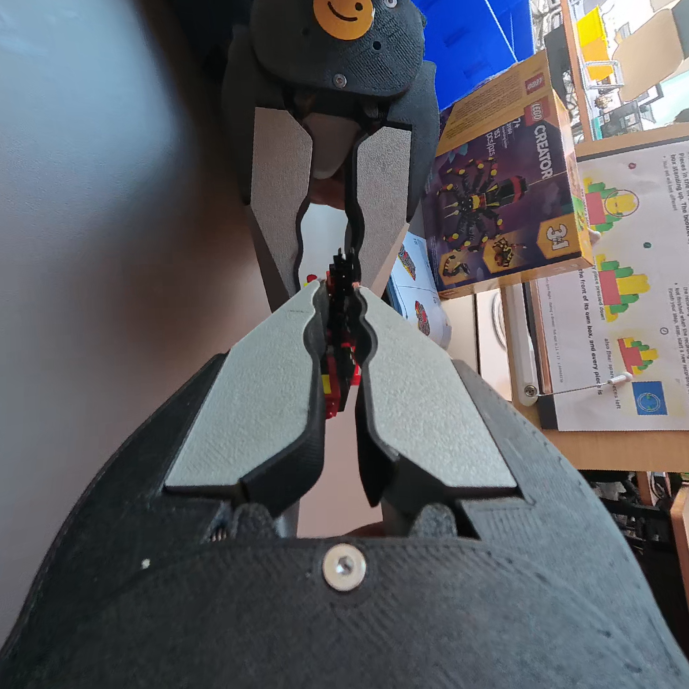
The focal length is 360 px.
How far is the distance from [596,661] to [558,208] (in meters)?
0.333

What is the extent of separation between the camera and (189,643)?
4.5 cm

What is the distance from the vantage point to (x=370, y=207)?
153 mm

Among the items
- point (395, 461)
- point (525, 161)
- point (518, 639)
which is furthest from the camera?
point (525, 161)

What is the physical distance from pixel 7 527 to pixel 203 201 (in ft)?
0.572

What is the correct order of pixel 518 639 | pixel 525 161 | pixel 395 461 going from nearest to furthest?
pixel 518 639 < pixel 395 461 < pixel 525 161

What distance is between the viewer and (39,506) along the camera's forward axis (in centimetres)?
14.4

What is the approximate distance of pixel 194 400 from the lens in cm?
8.2

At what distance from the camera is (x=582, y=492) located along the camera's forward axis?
66 millimetres

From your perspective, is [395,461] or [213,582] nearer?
[213,582]

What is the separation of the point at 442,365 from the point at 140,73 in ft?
0.748

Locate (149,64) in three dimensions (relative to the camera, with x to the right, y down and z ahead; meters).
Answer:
(-0.110, -0.160, 0.190)

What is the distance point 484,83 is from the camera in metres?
0.378

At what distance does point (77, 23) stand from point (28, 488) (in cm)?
21.9

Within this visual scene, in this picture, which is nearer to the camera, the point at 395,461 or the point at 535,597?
the point at 535,597

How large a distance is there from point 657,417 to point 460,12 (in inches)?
17.19

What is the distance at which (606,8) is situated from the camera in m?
3.264

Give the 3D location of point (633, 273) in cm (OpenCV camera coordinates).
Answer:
(29.1, -7.4, 35.5)

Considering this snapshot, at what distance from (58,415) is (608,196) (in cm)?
49.0

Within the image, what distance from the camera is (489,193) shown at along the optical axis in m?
0.337

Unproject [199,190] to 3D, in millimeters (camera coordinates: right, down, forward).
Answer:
(-86, -93, 205)

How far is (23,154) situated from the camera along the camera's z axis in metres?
0.148
